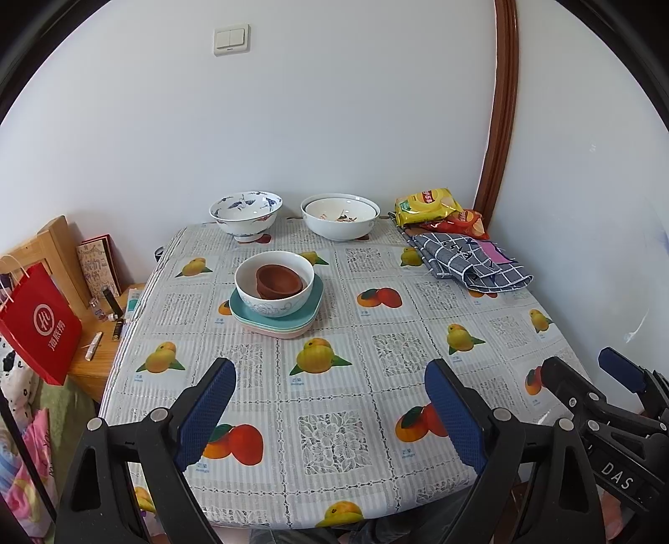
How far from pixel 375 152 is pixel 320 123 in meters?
0.17

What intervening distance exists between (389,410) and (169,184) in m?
0.76

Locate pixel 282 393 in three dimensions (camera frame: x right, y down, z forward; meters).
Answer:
(-0.063, 0.132, 0.314)

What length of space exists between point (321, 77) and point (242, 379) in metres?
0.69

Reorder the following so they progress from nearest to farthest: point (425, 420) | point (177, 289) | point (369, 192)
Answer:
point (425, 420) → point (177, 289) → point (369, 192)

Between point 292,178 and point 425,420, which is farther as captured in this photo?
point 292,178

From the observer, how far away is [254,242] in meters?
0.59

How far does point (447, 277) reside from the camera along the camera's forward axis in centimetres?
51.6

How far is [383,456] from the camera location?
0.26 metres

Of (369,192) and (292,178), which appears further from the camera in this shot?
(369,192)

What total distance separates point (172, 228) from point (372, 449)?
76.4 centimetres

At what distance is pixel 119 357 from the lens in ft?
1.03

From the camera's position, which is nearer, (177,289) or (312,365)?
(312,365)

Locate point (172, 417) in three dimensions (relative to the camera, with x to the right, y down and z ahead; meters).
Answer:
(-0.055, 0.044, 0.070)

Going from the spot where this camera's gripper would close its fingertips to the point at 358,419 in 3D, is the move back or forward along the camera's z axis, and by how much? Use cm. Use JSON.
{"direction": "forward", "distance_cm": 16.3}

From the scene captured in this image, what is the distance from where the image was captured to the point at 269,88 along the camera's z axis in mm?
489

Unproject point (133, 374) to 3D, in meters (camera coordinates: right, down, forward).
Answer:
(-0.304, 0.128, 0.297)

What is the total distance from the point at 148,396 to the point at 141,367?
5.7 centimetres

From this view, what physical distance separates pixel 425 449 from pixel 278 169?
2.270 ft

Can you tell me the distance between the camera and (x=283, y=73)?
46.6cm

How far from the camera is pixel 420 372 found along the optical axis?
34.7 cm

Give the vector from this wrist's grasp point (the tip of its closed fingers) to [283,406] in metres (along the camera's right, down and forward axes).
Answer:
(-0.059, 0.110, 0.170)

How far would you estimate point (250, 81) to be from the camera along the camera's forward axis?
46.4cm

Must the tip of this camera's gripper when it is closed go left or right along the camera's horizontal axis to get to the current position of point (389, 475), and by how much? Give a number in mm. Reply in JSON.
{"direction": "right", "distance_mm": 67}

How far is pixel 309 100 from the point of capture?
1.728 ft

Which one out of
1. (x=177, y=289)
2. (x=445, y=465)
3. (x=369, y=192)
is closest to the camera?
(x=445, y=465)

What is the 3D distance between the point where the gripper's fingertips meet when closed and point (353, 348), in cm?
25.7
